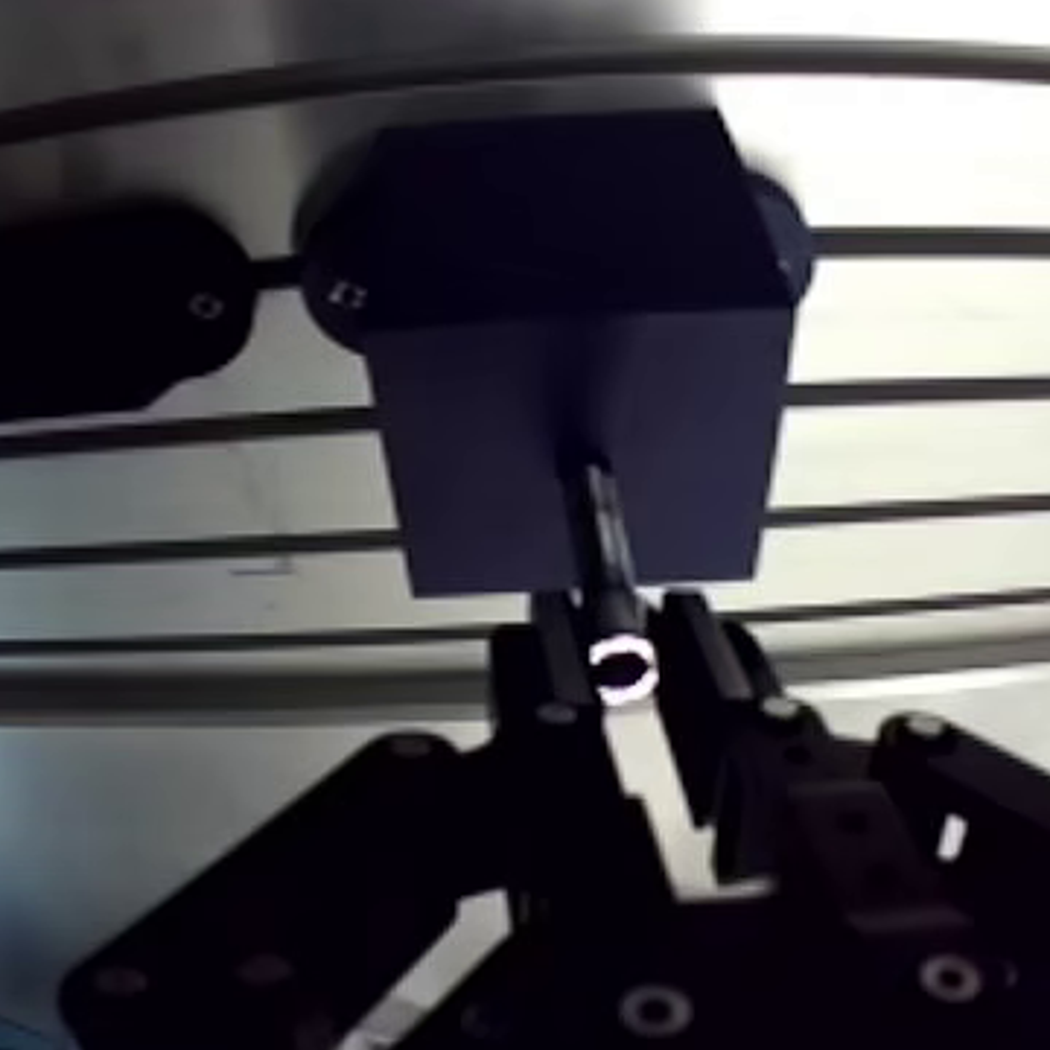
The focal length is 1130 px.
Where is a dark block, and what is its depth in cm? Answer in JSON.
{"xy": [552, 278], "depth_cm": 19.0}
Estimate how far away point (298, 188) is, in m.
0.245
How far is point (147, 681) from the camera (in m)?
0.401
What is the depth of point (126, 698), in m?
0.401
